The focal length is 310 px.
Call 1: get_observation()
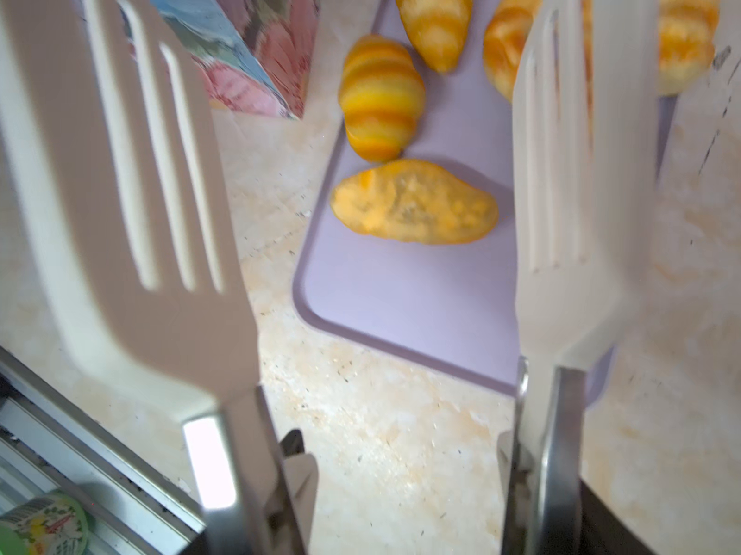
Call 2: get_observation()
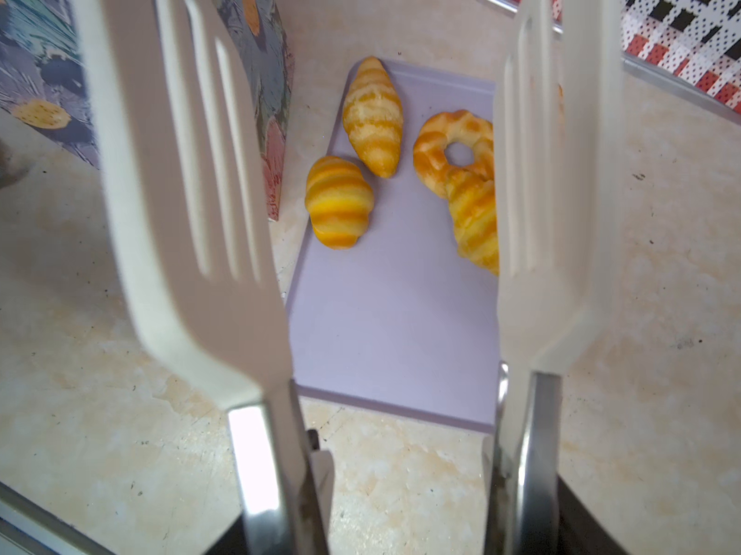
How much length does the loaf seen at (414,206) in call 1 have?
In the real world, the longest dimension of the loaf seen at (414,206) in call 1 is about 129 millimetres.
